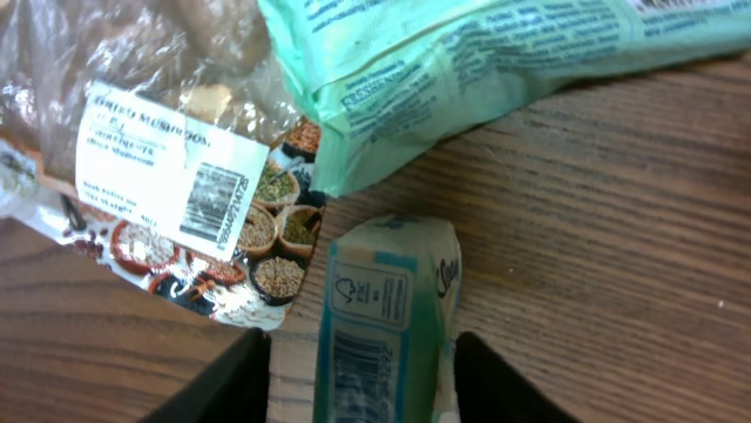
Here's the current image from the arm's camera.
Operator: Along the gripper's pointing direction, how far is the fingertip plane from the barcode label at (217, 181)? No need to be exact.
Robot: 4 cm.
Operator: On which side, left or right, of the fingers is the barcode label at (217, 181)?
Robot: Left.
Operator: how far is the barcode label at (217, 181) off the gripper line vertically in the hand cam
No need to be exact.
Robot: Up by 3 cm.
